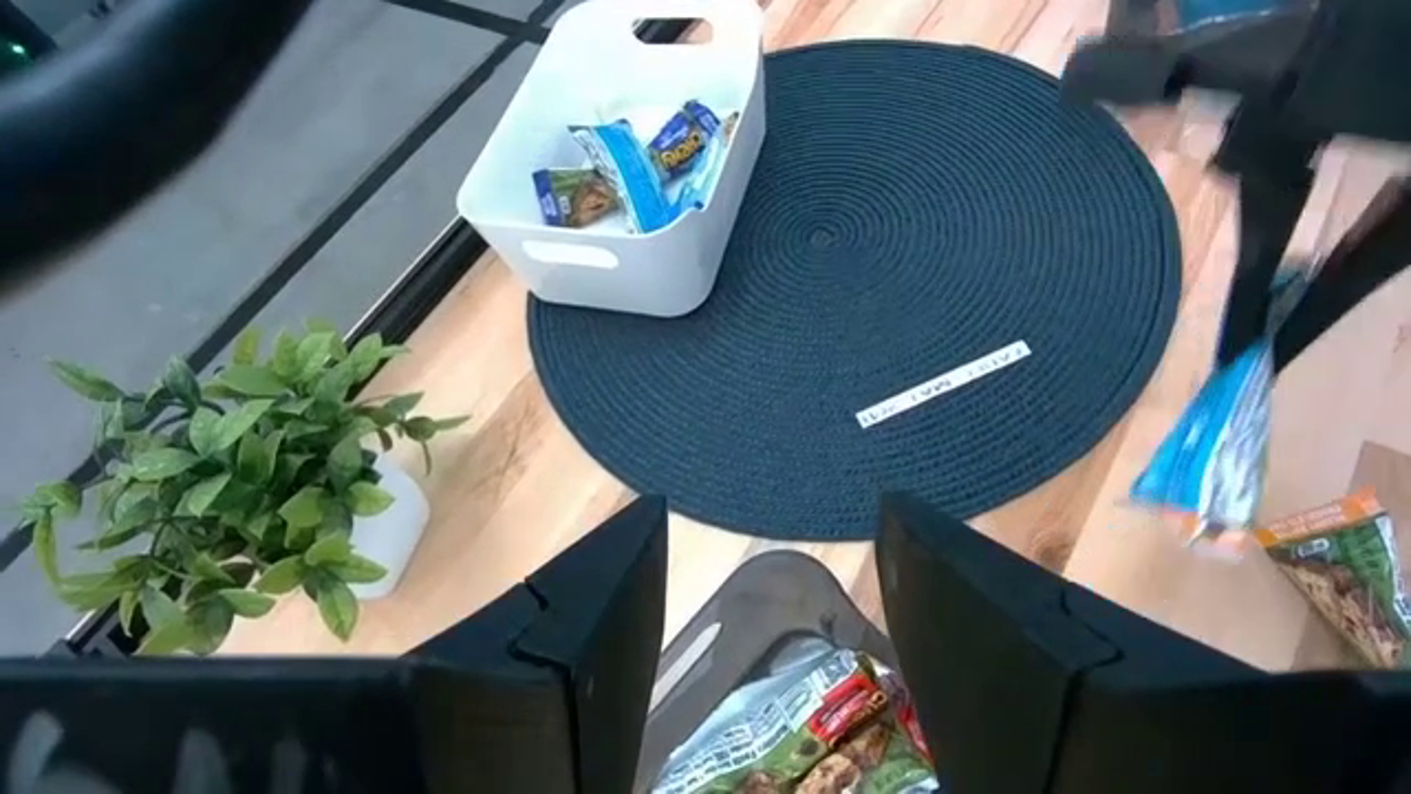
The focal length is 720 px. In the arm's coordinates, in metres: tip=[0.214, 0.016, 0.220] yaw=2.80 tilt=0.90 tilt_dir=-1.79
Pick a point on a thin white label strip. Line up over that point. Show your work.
Thin white label strip: pixel (993, 362)
Going straight down, the gripper lands at: (816, 707)
Offset right in the image ≈ 0.104 m
Offset up in the image ≈ 0.172 m
Image right, in the arm's axes = (cos(yaw), sin(yaw)) = (cos(2.80), sin(2.80)) = (-0.942, 0.335)
Image up, in the arm's axes = (-sin(yaw), cos(yaw)) = (-0.335, -0.942)
Move = offset right × image right + offset up × image up = 0.104 × (-0.942, 0.335) + 0.172 × (-0.335, -0.942) = (-0.156, -0.127) m
Goal = tip + move = (0.214, 0.016) + (-0.156, -0.127) = (0.058, -0.111) m
Distance to move = √((-0.156)² + (-0.127)²) = 0.201 m
Lined up to begin with (within 0.02 m)? 0.201 ≥ 0.02, so no
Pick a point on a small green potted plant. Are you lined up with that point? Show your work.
Small green potted plant: pixel (243, 492)
Going straight down, the gripper lands at: (816, 707)
Offset right in the image ≈ -0.210 m
Offset up in the image ≈ 0.070 m
Image right, in the arm's axes = (cos(yaw), sin(yaw)) = (cos(2.80), sin(2.80)) = (-0.942, 0.335)
Image up, in the arm's axes = (-sin(yaw), cos(yaw)) = (-0.335, -0.942)
Move = offset right × image right + offset up × image up = -0.210 × (-0.942, 0.335) + 0.070 × (-0.335, -0.942) = (0.174, -0.136) m
Goal = tip + move = (0.214, 0.016) + (0.174, -0.136) = (0.388, -0.120) m
Distance to move = √(0.174² + (-0.136)²) = 0.221 m
Lined up (within 0.02 m)? 0.221 ≥ 0.02, so no
